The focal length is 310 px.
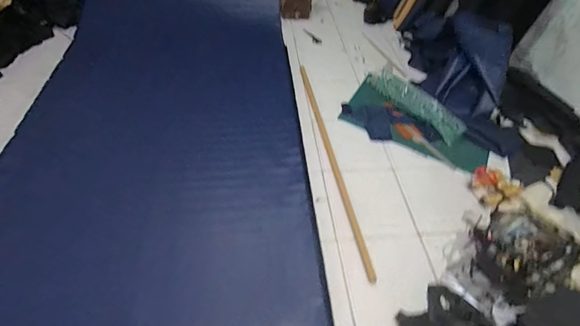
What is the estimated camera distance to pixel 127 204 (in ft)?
4.858

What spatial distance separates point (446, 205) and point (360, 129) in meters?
0.652

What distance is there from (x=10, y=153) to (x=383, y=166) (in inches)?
76.53

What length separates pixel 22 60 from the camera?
218.0cm

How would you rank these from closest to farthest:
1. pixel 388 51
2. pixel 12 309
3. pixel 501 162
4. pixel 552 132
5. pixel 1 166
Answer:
pixel 12 309
pixel 1 166
pixel 501 162
pixel 552 132
pixel 388 51

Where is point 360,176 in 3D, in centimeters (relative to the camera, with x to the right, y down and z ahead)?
(38.4, 7.1, 170.4)

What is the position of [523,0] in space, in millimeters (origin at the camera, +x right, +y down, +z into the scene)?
(1613, -1126, 2168)

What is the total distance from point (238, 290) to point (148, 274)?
425 millimetres

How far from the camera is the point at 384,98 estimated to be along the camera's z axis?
207.8 centimetres

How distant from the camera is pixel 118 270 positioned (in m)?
1.395

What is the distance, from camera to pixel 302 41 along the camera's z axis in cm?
253.6

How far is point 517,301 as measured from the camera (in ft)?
4.121

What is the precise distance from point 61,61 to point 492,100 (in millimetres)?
2799

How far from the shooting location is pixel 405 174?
1.722 meters

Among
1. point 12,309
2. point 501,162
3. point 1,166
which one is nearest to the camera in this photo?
point 12,309

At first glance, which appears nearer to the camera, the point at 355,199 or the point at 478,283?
the point at 478,283

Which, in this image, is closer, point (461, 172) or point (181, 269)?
point (181, 269)

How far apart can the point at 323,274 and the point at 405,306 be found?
34.7cm

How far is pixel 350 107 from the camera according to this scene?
80.32 inches

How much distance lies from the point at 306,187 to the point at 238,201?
36.0 centimetres

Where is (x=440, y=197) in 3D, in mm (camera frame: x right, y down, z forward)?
(775, 178, 1621)

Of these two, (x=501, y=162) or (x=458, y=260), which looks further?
(x=501, y=162)

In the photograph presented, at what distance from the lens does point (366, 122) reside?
194.8 centimetres
